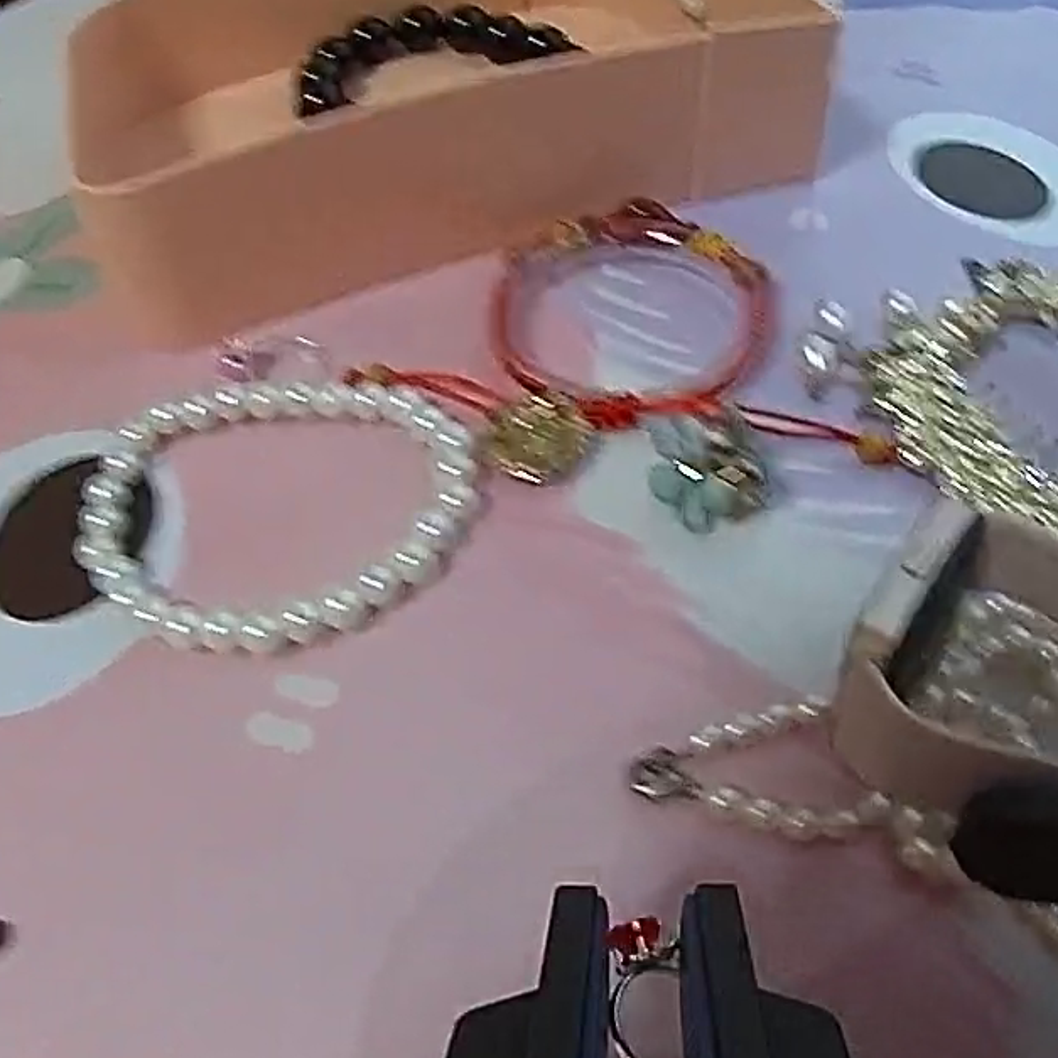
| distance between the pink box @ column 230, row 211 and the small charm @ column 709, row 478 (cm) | 11.3 |
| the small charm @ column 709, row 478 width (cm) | 2.2 |
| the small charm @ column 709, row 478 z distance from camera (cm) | 18.7 |
